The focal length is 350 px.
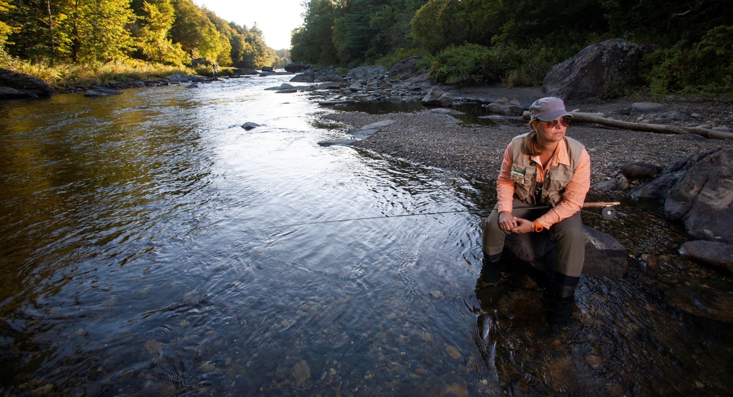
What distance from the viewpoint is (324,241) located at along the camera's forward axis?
188 inches

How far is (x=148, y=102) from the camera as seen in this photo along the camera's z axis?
20859mm

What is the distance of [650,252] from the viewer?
4219 mm

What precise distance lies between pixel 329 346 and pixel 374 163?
19.2ft

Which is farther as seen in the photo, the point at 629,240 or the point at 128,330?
the point at 629,240

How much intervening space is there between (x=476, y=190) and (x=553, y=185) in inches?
127

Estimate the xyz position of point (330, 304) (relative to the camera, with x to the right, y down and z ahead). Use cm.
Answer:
(-37, 107, 349)

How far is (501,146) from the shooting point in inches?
352

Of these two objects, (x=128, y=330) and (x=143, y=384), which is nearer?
(x=143, y=384)

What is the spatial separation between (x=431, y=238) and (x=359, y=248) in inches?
40.2

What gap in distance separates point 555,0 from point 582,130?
14855 mm

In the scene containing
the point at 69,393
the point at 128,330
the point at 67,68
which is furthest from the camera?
the point at 67,68

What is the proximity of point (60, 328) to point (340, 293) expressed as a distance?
8.45ft

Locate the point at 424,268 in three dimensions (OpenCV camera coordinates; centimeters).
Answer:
(69, 83, 411)

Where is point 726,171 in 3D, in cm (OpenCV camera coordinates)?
(480, -36, 461)

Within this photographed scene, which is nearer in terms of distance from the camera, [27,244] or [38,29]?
[27,244]

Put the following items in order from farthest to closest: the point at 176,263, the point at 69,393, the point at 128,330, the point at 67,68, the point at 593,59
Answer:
the point at 67,68, the point at 593,59, the point at 176,263, the point at 128,330, the point at 69,393

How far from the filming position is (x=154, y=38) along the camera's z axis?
4784cm

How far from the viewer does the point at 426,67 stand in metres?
29.5

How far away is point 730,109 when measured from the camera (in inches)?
391

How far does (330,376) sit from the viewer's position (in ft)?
8.82

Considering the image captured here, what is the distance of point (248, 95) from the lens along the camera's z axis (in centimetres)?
2630

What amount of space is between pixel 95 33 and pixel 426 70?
102ft
